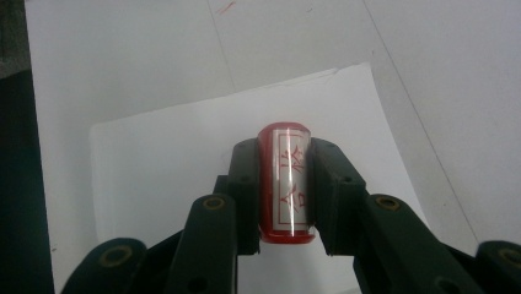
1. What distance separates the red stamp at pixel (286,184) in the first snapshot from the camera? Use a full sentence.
From where the picture was taken, the red stamp at pixel (286,184) in the first snapshot is about 9.4cm away.
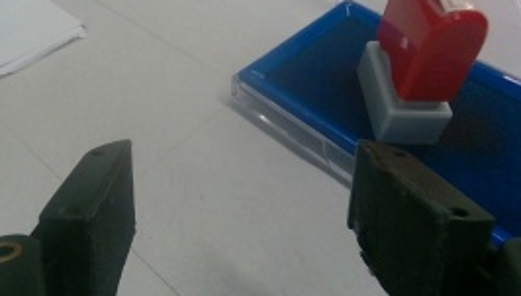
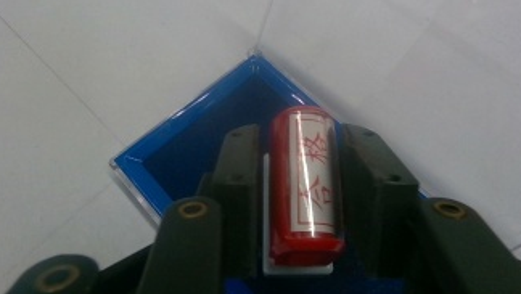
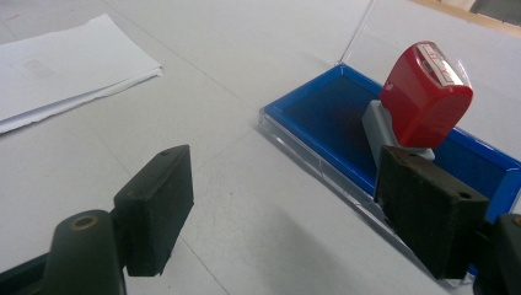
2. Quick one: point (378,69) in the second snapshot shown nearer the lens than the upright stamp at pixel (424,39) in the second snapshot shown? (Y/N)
N.
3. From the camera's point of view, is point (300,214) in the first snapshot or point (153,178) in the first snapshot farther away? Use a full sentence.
Seen from the camera, of point (153,178) in the first snapshot and point (300,214) in the first snapshot the further one is point (153,178) in the first snapshot.
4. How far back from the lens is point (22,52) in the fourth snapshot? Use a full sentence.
The distance between the lens and point (22,52) in the fourth snapshot is 21.6cm.
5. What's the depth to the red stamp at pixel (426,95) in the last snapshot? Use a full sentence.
The red stamp at pixel (426,95) in the last snapshot is at a depth of 11.4cm.
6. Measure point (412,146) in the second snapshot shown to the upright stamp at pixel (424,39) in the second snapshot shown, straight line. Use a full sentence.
Between point (412,146) in the second snapshot shown and the upright stamp at pixel (424,39) in the second snapshot shown, the distance is 4.3cm.
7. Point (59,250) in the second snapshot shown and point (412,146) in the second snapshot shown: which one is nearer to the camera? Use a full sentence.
Of point (412,146) in the second snapshot shown and point (59,250) in the second snapshot shown, the one nearer the lens is point (59,250) in the second snapshot shown.
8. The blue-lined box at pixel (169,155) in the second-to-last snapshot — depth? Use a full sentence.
Looking through the camera, the blue-lined box at pixel (169,155) in the second-to-last snapshot is about 14.9cm away.
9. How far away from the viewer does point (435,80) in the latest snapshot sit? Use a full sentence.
Point (435,80) in the latest snapshot has a depth from the camera of 11.2cm.
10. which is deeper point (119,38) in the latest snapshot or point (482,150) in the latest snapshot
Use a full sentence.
Comparing point (482,150) in the latest snapshot and point (119,38) in the latest snapshot, the more distant object is point (119,38) in the latest snapshot.
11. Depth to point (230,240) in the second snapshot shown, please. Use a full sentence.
The camera's distance to point (230,240) in the second snapshot shown comes out to 15.6cm.
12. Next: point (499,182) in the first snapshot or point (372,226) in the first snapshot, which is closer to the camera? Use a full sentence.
Looking at point (499,182) in the first snapshot and point (372,226) in the first snapshot, what sits nearer the lens is point (372,226) in the first snapshot.
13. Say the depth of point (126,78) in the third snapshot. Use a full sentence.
The camera's distance to point (126,78) in the third snapshot comes out to 18.4cm.
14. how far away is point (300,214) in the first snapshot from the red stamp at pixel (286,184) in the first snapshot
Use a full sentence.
The segment joining the red stamp at pixel (286,184) in the first snapshot and point (300,214) in the first snapshot has a length of 1.1cm.
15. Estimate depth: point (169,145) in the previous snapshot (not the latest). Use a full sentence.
The camera's distance to point (169,145) in the previous snapshot (not the latest) comes out to 15.1cm.
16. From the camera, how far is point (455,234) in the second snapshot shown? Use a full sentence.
The camera is separated from point (455,234) in the second snapshot shown by 7.2cm.
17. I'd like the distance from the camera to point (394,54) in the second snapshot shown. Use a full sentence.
From where the picture was taken, point (394,54) in the second snapshot shown is about 16.8cm away.
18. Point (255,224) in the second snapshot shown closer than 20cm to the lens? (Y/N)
Y.
